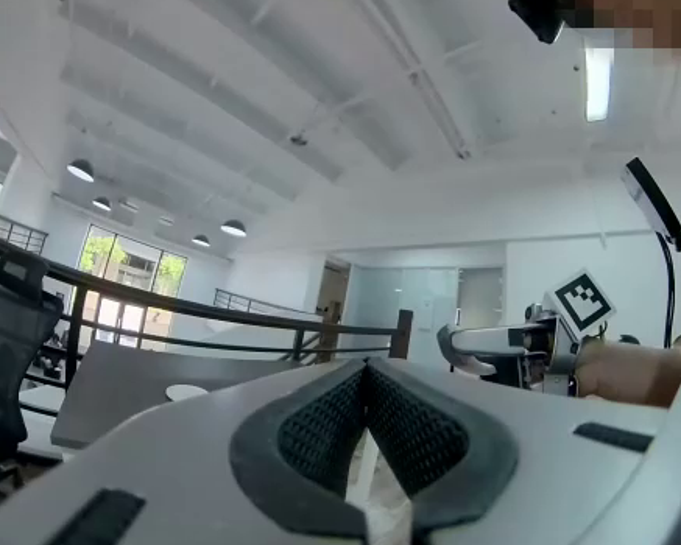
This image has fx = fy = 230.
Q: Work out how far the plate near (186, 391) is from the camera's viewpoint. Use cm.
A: 79.7 cm
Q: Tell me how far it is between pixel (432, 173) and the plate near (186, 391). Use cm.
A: 374.6 cm
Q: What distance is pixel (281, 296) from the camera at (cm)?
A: 558.1 cm
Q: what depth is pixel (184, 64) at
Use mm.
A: 2366 mm
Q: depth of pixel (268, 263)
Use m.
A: 6.239 m
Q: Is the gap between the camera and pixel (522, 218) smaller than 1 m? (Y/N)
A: N
